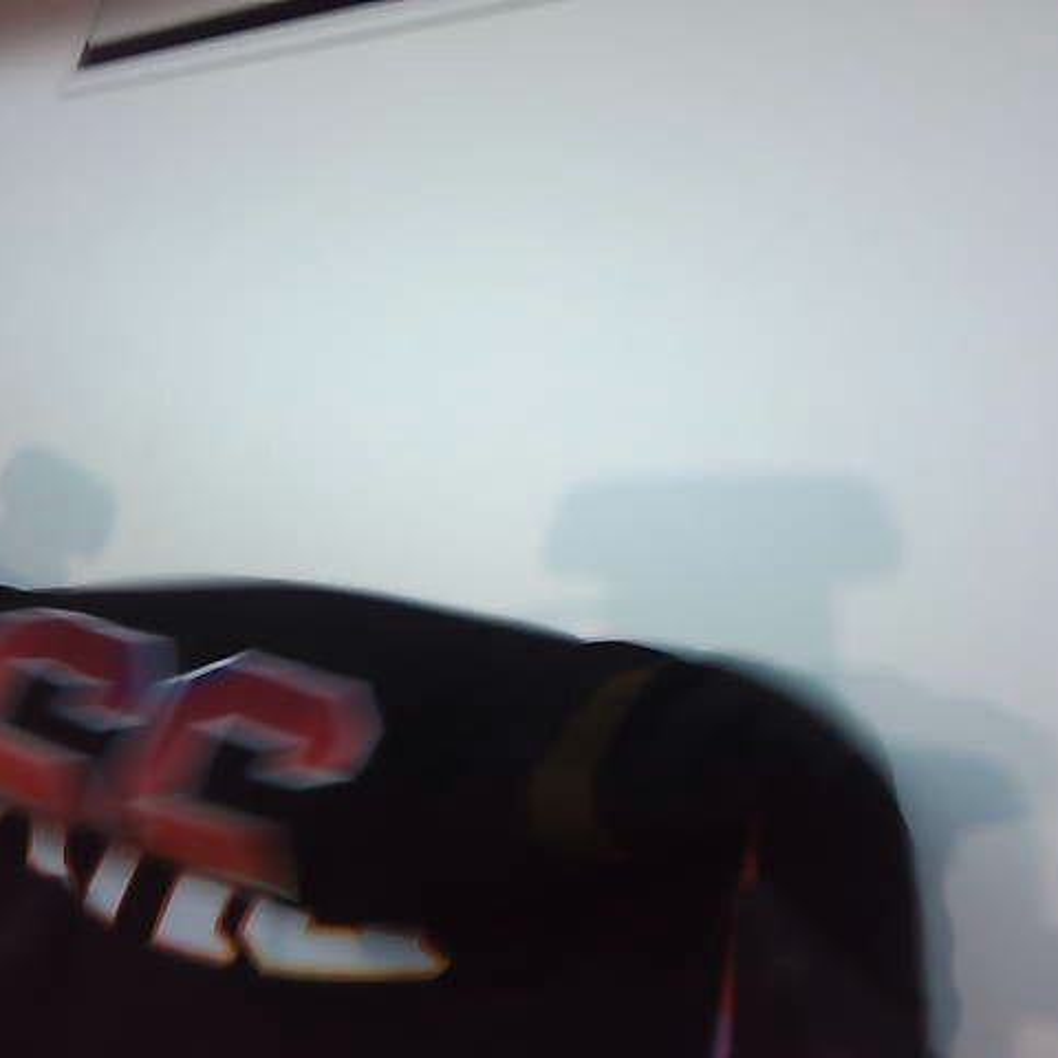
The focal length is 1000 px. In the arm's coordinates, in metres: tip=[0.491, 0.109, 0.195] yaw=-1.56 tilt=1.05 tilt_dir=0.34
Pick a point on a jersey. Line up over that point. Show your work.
Jersey: at (340, 838)
Where the gripper would land: (819, 956)
Error right in the image ≈ -0.110 m
Error up in the image ≈ 0.025 m
Image right, in the arm's axes = (cos(yaw), sin(yaw)) = (cos(-1.56), sin(-1.56)) = (0.011, -1.000)
Image up, in the arm's axes = (-sin(yaw), cos(yaw)) = (1.000, 0.011)
Move = error right · image right + error up · image up = -0.110 · (0.011, -1.000) + 0.025 · (1.000, 0.011) = (0.024, 0.110) m
New position = tip + move = (0.491, 0.109) + (0.024, 0.110) = (0.515, 0.219) m
Length of the move = √(0.024² + 0.110²) = 0.113 m
Lined up to begin with (within 0.02 m)? 0.113 ≥ 0.02, so no
